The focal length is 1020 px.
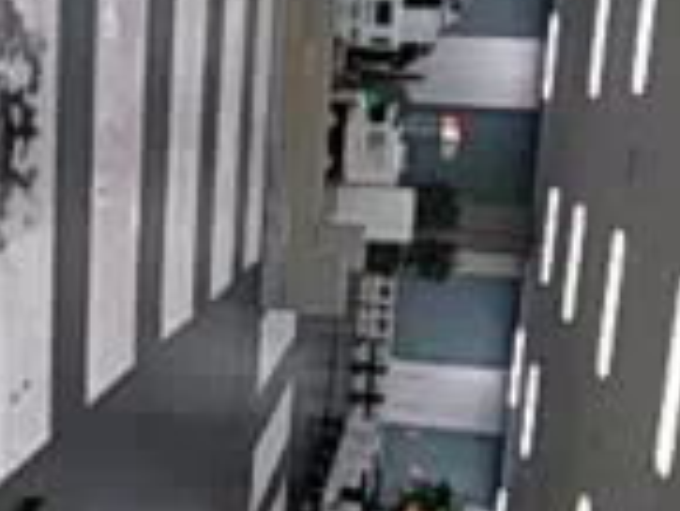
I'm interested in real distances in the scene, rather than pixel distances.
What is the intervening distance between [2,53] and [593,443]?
7.362 meters

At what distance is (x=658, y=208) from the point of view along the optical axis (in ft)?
24.553

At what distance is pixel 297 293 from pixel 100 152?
3.803 meters

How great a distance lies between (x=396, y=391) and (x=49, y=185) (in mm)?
10391

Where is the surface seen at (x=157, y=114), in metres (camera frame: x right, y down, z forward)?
(-0.710, -0.537, 3.865)

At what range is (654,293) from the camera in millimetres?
7411

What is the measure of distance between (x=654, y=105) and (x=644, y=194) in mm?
668

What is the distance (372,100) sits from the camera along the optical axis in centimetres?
955.7

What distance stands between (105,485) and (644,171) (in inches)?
222.63

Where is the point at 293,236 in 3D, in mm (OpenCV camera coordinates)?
(-354, -127, 7160)

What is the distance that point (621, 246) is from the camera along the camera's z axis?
8.605 m

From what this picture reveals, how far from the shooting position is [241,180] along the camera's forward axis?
576.3cm

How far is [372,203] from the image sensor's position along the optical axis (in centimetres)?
1110.8

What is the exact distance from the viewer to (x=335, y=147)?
31.770 feet

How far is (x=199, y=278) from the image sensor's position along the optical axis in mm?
4864

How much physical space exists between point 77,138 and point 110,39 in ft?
1.362

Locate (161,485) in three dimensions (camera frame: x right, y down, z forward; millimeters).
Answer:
(-800, 1022, 4425)

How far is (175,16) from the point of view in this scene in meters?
4.012
